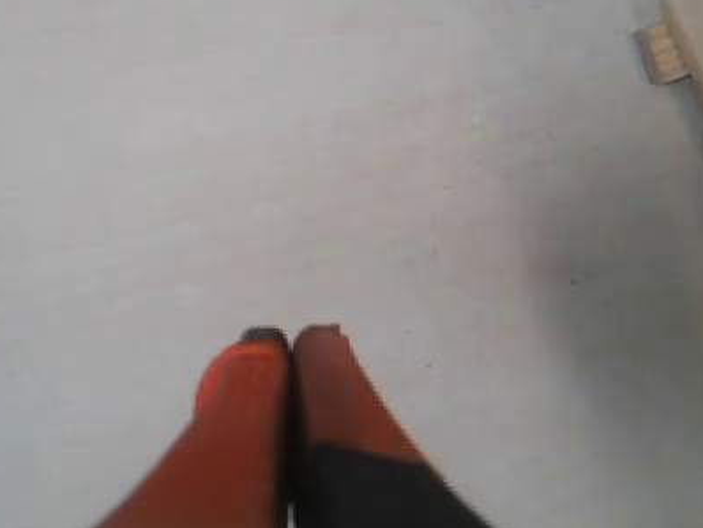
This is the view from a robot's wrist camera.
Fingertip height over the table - 128 millimeters
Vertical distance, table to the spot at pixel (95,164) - 0 millimeters
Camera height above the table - 248 millimeters
